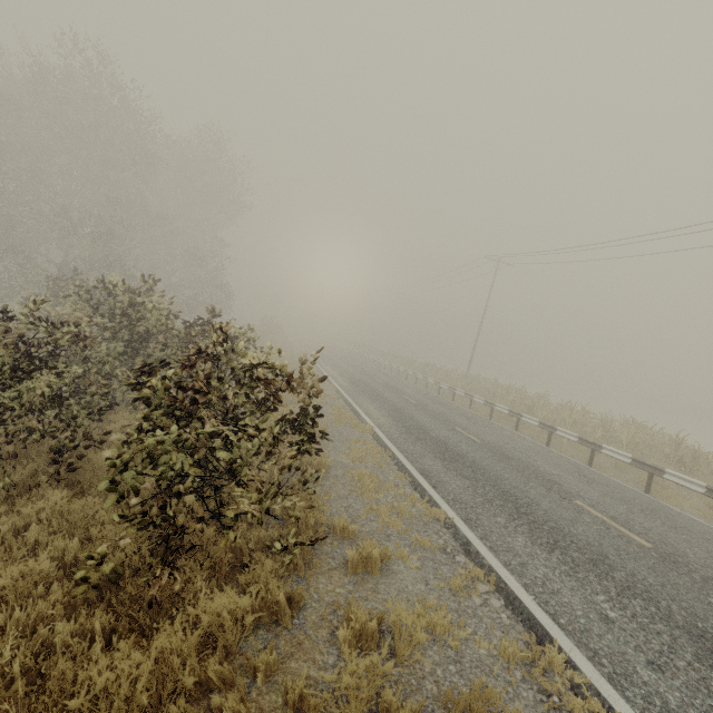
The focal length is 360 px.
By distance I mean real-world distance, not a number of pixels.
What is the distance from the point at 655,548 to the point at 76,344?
11.4 meters

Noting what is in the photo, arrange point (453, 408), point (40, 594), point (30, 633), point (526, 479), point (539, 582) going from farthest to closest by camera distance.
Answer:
point (453, 408) → point (526, 479) → point (539, 582) → point (40, 594) → point (30, 633)

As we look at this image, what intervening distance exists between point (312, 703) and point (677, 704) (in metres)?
3.65

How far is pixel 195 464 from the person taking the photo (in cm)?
444

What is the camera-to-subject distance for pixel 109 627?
3.50 m

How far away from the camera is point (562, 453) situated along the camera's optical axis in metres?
13.5

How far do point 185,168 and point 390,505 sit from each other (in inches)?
1331

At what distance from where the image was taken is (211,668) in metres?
3.11

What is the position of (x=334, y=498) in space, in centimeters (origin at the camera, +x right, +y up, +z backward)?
(-42, -277, -696)

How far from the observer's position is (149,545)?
4.12 metres

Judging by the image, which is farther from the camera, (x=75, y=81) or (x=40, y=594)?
(x=75, y=81)

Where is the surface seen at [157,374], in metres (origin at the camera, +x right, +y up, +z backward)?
(-2.49, -0.23, -4.46)

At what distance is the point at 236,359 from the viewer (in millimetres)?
9383

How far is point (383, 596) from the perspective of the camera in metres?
4.57

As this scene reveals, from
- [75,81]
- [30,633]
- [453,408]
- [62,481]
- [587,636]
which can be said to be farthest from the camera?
[75,81]

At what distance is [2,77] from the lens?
21.1 m

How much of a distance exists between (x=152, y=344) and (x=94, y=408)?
2694 mm

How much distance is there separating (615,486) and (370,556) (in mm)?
9230

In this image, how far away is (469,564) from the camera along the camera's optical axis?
5.42m

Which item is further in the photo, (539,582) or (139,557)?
(539,582)

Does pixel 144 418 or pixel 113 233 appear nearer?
pixel 144 418

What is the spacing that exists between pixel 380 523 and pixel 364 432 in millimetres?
5191
